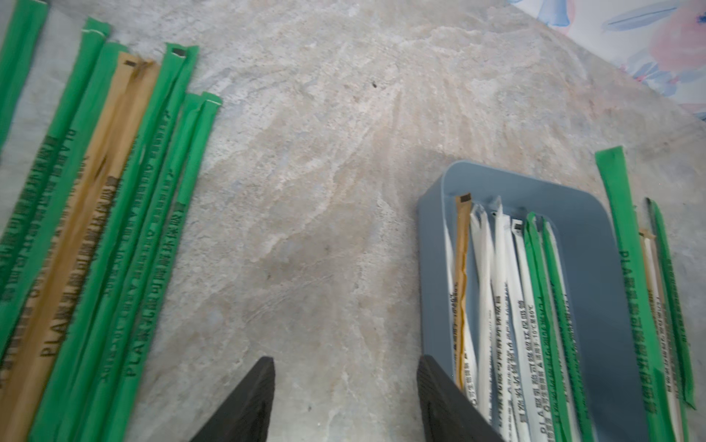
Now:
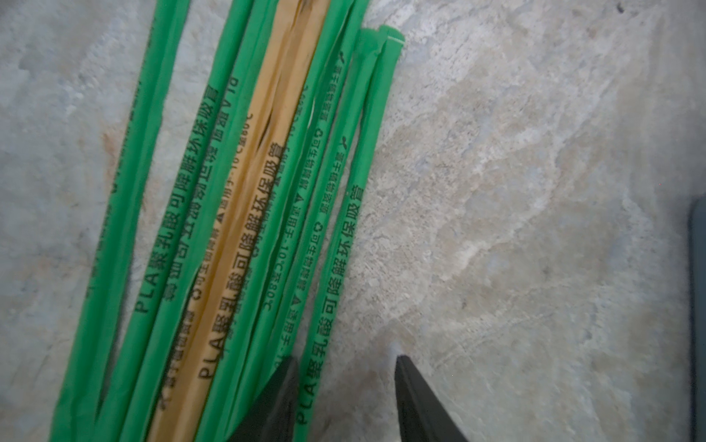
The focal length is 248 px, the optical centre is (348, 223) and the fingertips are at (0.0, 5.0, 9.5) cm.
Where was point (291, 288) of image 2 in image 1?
[128, 279]
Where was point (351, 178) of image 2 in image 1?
[177, 197]
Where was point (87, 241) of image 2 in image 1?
out of view
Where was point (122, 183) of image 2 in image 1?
out of view
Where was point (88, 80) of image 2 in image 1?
out of view
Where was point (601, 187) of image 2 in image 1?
[363, 193]
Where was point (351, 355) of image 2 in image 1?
[178, 323]
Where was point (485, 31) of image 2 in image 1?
[284, 97]
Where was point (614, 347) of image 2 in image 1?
[373, 291]
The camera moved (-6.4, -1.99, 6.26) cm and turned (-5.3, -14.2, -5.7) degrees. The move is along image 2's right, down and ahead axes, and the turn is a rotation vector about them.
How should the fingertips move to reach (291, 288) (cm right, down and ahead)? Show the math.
In image 1: (128, 279)
Lens distortion: small
With the camera's turn undone = (128, 279) rotated by (5.3, 14.2, 5.7) degrees = (219, 233)
Parallax in x = 219 - 291 = -72 px
Pixels from centre = 219 - 348 = -129 px
Depth = (focal length * move right - pixels from centre * move ahead) / parallax = (248 * (-6.4) - (-129) * 6.26) / (-72) = (-1587.2 - (-807.54)) / (-72) = -779.66 / (-72) = 10.8 cm
Right of the camera ~ -2.5 cm
Down from the camera ~ 2.7 cm
Offset = (right, down, depth) - fingertips = (-2.5, 2.7, 10.8) - (0.0, 5.0, 9.5) = (-2.5, -2.3, 1.3) cm
Between the fingers? no
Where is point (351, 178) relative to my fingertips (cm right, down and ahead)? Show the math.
In image 1: (177, 197)
Lens distortion: small
With the camera's turn undone = (177, 197) rotated by (5.3, 14.2, 5.7) degrees = (258, 166)
Parallax in x = 258 - 351 = -93 px
Pixels from centre = 258 - 348 = -90 px
Depth = (focal length * move right - pixels from centre * move ahead) / parallax = (248 * (-6.4) - (-90) * 6.26) / (-93) = (-1587.2 - (-563.4)) / (-93) = -1023.8 / (-93) = 11.0 cm
Right of the camera = (x - centre x) * depth / focal length = (351 - 348) * 11.0 / 248 = 0.1 cm
Down from the camera = (y - centre y) * depth / focal length = (178 - 223) * 11.0 / 248 = -2.0 cm
Offset = (right, down, depth) - fingertips = (0.1, -2.0, 11.0) - (0.0, 5.0, 9.5) = (0.1, -7.0, 1.5) cm
Between the fingers? no
